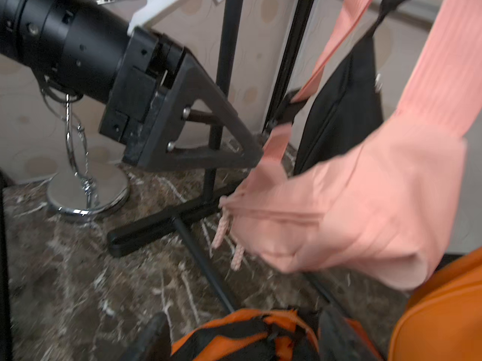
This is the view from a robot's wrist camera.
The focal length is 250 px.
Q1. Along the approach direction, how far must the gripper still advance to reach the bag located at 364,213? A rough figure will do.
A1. approx. 0.08 m

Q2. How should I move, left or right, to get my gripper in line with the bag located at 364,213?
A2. right

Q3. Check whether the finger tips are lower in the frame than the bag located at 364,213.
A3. yes

